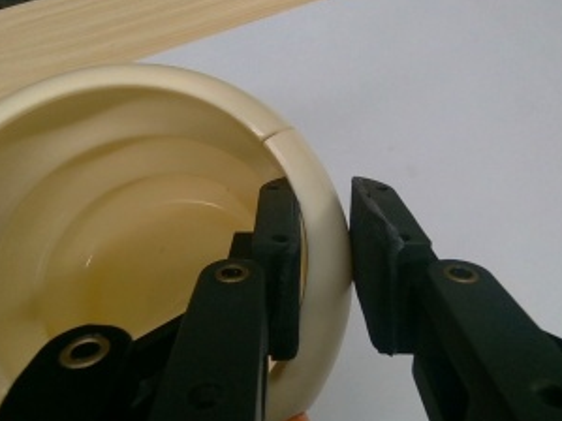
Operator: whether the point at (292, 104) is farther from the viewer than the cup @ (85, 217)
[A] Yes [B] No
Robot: A
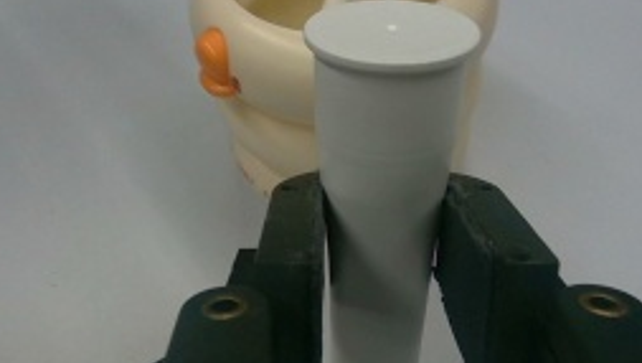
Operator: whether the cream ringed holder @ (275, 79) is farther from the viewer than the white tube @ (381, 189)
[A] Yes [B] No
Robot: A
